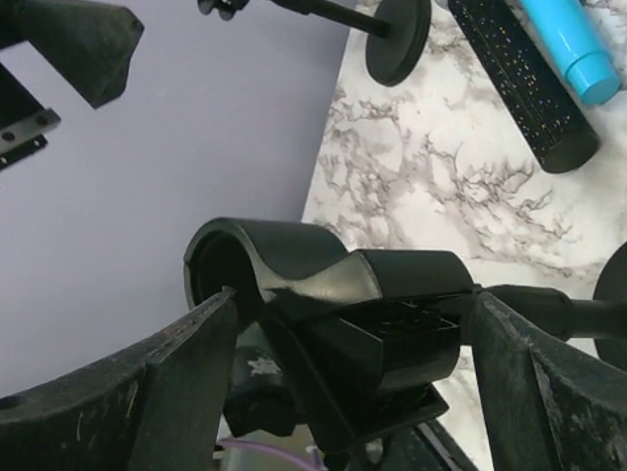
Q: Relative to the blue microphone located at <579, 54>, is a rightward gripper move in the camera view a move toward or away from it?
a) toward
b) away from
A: a
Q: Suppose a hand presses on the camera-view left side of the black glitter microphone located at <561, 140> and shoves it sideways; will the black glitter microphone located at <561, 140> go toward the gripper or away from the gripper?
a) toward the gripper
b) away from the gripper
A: b
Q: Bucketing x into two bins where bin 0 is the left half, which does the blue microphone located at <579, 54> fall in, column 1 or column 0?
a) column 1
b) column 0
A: a
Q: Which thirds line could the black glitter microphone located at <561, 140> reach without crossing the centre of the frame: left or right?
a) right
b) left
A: a
